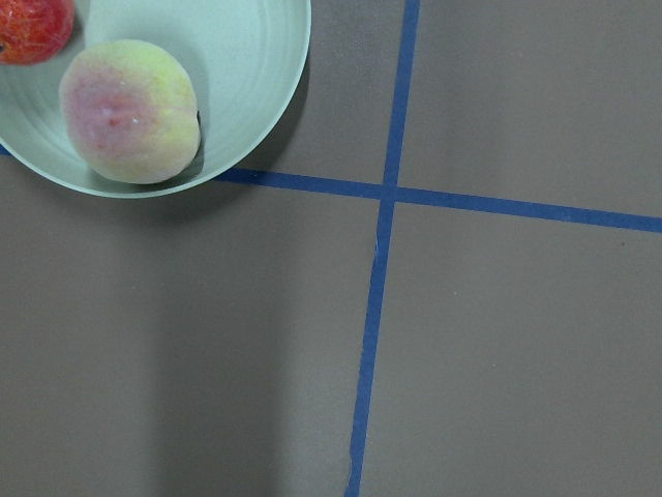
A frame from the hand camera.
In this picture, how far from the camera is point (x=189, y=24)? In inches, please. 12.8 inches.
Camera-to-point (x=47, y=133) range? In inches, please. 12.5 inches.
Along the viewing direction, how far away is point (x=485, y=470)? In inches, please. 13.4 inches.
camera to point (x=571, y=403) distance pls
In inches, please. 13.3 inches.
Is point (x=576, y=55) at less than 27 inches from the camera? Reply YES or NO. YES.
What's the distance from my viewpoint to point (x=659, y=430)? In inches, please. 13.4 inches.
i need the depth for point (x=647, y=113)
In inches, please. 13.1 inches.
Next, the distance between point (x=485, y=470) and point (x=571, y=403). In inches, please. 3.1 inches.
